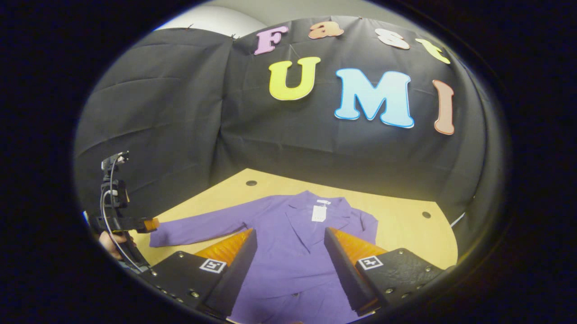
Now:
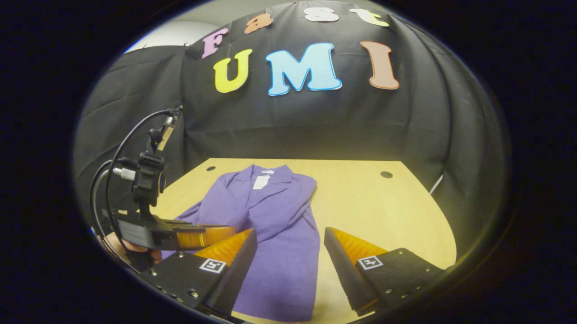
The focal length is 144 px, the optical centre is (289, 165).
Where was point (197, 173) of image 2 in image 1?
[233, 185]
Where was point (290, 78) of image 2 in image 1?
[362, 103]
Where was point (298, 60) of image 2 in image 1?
[374, 85]
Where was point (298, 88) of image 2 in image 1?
[370, 117]
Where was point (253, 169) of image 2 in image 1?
[307, 196]
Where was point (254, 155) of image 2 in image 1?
[300, 177]
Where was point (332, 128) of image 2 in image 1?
[391, 165]
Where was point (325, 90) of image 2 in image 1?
[396, 126]
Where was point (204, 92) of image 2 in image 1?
[254, 93]
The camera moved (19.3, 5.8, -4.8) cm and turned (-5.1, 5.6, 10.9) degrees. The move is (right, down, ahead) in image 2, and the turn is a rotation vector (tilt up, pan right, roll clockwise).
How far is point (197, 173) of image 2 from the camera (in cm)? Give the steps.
In image 1: (233, 185)
Lens distortion: too large to triangulate
Depth by eye ≈ 65.0 cm
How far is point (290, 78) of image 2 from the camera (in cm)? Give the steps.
In image 1: (362, 103)
Lens distortion: too large to triangulate
Depth by eye ≈ 55.9 cm
